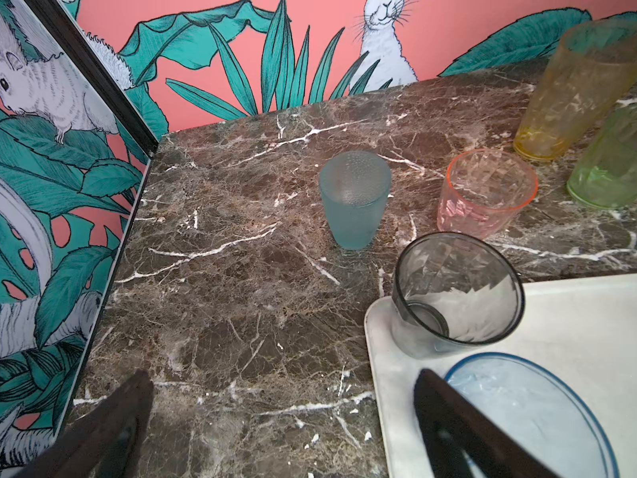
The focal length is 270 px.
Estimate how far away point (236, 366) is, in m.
0.34
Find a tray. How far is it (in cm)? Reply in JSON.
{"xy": [594, 327], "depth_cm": 27.8}
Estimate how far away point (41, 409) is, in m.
0.38
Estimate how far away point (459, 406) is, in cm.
7.4
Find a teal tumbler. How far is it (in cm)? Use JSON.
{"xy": [356, 176], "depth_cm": 30.5}
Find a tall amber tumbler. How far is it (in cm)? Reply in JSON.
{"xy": [565, 103], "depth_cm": 32.1}
